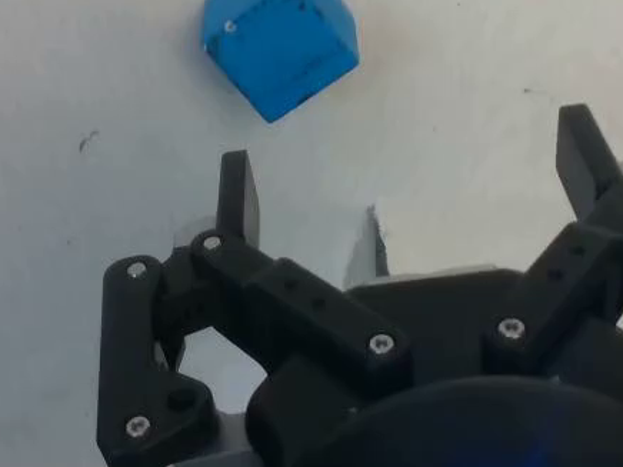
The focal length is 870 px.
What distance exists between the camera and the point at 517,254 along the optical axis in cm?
50.5

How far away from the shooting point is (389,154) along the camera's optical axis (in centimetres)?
46.3

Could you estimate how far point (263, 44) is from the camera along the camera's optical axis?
14.53 inches

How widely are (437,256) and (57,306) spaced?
0.23 m

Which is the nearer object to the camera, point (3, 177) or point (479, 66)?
point (479, 66)

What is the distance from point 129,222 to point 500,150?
20.6 cm

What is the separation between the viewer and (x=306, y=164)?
1.526 feet

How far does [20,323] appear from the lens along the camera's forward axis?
527 mm

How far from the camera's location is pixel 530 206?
485mm

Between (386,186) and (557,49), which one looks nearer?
(557,49)

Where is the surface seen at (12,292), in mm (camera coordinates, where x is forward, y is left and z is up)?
(512, 177, -35)

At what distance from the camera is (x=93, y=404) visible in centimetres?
57.3

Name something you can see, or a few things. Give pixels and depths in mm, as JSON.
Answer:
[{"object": "blue cube", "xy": [279, 27], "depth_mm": 364}]

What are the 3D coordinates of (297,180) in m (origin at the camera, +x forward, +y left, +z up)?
(0.471, 0.007, 0.029)

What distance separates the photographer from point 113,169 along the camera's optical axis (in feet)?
1.52

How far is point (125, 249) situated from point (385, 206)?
0.15m

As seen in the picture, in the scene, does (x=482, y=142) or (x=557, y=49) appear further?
(x=482, y=142)

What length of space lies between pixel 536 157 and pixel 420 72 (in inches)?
3.26
